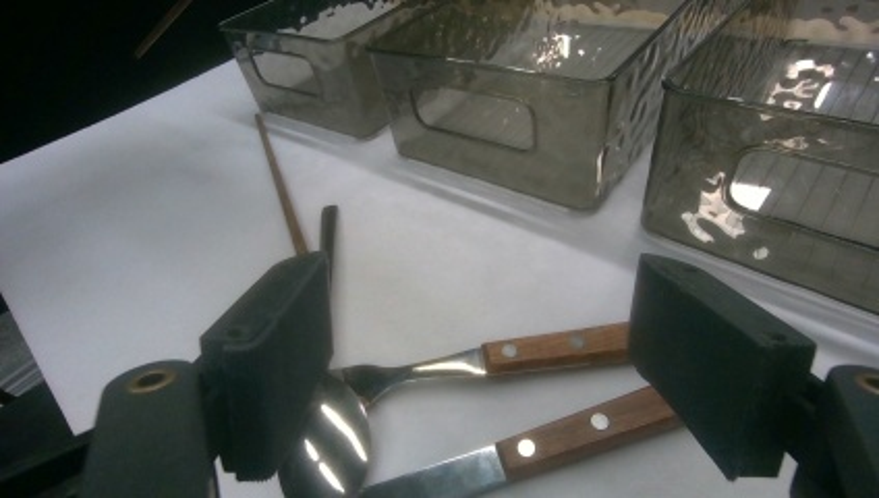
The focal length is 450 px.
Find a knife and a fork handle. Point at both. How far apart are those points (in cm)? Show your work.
Knife: pixel (635, 416), depth ≈ 15.5 cm
Fork handle: pixel (596, 345), depth ≈ 17.6 cm
Gap in the image plane ≈ 2.1 cm
Depth gap = 17.6 - 15.5 = 2.1 cm
Straight-line distance = √(gap in the image plane² + depth gap²) = √(2.1² + 2.1²) = 3.0 cm
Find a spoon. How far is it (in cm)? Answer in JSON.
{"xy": [324, 467], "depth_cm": 17.0}
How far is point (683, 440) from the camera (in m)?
0.158
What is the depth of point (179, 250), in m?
0.286
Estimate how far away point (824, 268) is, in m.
0.176
